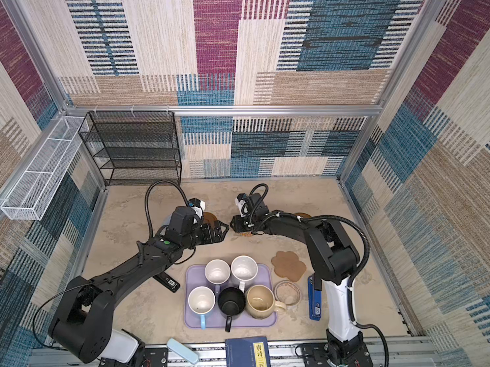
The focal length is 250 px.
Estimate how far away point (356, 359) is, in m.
0.743
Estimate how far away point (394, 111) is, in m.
0.901
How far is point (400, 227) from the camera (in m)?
0.891
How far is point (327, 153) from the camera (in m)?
1.161
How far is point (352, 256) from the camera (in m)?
0.578
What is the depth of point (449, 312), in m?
0.715
